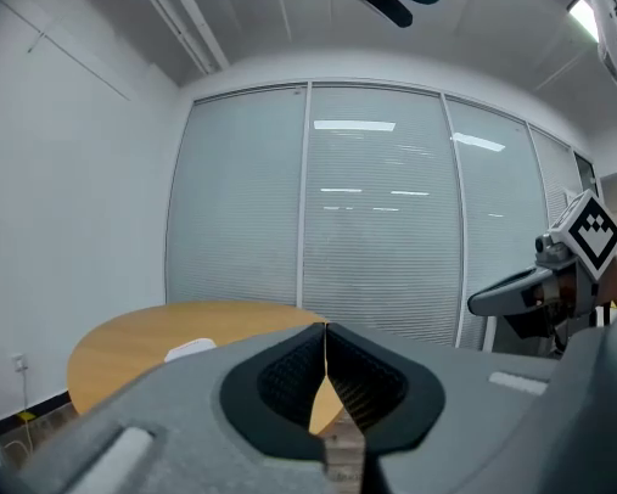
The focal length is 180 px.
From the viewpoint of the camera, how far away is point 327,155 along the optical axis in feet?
3.83

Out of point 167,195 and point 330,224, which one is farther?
point 167,195

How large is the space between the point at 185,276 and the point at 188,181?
749mm

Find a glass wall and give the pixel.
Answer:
(375, 217)

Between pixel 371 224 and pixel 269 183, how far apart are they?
2.435ft

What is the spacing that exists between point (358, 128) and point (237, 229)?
3.676 feet

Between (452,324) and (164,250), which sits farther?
(164,250)

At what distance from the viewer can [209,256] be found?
1258mm

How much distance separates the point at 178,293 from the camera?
1293 mm

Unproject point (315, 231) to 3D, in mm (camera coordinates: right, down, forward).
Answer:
(46, -97, 1166)

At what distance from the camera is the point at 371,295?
3.650 ft

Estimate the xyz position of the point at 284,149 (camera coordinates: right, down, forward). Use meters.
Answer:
(-0.182, -0.697, 1.208)

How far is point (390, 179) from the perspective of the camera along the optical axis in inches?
43.70

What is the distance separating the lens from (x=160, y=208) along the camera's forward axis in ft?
4.22

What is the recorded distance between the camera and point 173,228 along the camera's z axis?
4.303 feet

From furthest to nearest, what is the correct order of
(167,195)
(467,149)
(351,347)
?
(167,195) > (467,149) > (351,347)

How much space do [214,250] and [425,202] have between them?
4.925ft

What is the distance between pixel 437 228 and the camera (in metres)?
1.06
